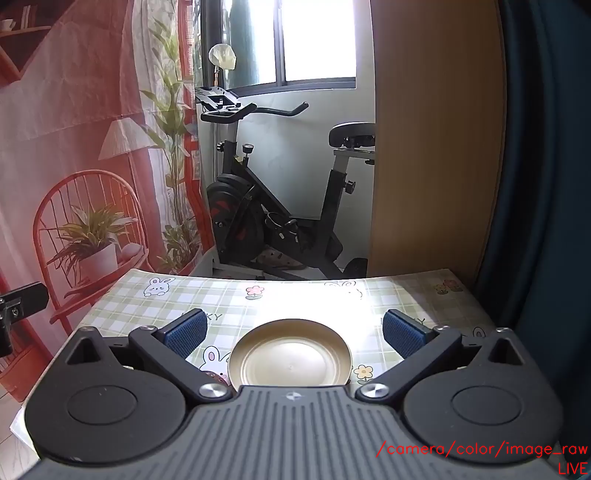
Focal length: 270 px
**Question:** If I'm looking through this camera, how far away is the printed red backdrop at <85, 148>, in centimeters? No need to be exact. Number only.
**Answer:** 60

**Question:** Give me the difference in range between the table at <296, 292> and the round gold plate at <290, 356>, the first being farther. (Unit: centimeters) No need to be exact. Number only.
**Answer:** 17

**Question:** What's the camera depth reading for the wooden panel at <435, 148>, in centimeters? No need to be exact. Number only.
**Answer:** 53

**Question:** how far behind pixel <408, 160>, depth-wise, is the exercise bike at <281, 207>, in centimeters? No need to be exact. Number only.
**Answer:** 64

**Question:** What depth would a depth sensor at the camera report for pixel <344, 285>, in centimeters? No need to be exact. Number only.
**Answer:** 61

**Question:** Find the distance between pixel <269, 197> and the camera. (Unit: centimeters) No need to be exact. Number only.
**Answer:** 124

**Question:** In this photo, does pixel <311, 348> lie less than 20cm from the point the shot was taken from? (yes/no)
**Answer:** No.

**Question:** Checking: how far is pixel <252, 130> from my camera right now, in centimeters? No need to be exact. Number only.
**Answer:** 146

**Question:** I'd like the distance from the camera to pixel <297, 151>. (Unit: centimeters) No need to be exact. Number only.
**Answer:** 139

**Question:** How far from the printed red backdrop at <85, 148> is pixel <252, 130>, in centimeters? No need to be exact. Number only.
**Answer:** 101

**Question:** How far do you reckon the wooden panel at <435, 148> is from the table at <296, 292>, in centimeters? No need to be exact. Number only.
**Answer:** 45

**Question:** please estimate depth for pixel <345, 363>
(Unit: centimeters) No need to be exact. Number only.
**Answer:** 39

